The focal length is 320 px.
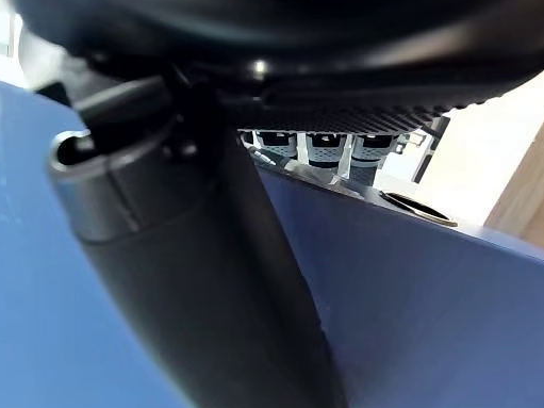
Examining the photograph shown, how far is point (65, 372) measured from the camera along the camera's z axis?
0.105m

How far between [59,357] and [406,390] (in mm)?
110

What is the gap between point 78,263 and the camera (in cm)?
9.7

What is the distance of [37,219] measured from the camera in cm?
9.7

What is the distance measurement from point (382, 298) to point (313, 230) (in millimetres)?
31

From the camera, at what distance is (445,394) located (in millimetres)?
101

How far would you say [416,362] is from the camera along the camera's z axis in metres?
0.100

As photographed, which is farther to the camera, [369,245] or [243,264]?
[369,245]

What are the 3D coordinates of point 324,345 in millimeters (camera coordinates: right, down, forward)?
(13, 35, 77)

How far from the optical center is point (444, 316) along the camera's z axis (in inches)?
3.83

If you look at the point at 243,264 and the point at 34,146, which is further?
the point at 34,146

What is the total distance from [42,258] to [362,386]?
0.105 metres

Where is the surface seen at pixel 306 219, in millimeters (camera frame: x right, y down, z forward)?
(11, 5, 97)

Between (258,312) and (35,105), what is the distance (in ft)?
0.271

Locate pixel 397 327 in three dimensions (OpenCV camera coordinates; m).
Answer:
(0.040, 0.040, 0.099)

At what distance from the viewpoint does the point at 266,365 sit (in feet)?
0.208

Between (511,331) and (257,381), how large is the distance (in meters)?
0.087

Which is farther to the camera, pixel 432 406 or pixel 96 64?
pixel 432 406

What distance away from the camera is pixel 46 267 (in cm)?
9.9

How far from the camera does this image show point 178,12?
0.148ft

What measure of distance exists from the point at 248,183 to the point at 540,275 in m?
0.098
